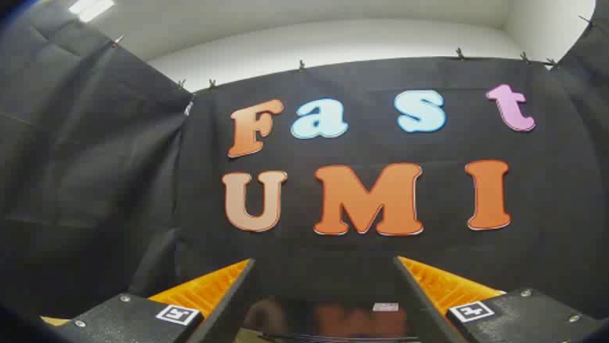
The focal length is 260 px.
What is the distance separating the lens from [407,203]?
29.99 inches

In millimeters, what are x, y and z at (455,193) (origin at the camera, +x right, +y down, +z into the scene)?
(480, 79, 721)

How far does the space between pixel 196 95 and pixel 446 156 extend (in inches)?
48.72

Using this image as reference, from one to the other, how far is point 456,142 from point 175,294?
0.906 m

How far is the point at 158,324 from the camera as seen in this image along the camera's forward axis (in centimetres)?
6.7

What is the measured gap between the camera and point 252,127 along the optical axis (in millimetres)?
1050

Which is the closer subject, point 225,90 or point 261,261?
point 261,261

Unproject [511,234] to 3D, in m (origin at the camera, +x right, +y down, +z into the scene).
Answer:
(0.671, 0.239, 0.614)

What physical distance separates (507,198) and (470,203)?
0.146 m

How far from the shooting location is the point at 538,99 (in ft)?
2.318

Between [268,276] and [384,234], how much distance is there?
435mm

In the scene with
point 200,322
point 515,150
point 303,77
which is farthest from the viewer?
point 303,77

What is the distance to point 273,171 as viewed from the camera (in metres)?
0.950

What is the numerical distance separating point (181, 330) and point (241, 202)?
0.914 metres

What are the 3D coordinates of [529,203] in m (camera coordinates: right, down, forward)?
(0.759, 0.125, 0.622)

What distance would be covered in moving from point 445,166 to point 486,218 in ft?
0.798

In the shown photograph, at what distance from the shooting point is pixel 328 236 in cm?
81.1

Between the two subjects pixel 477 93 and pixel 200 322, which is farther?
pixel 477 93

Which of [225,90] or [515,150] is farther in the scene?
[225,90]

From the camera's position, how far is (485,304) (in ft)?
0.229

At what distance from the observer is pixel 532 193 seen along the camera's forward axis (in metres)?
0.627

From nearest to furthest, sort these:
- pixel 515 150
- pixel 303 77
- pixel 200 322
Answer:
pixel 200 322 → pixel 515 150 → pixel 303 77

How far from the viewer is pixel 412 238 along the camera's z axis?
28.48 inches
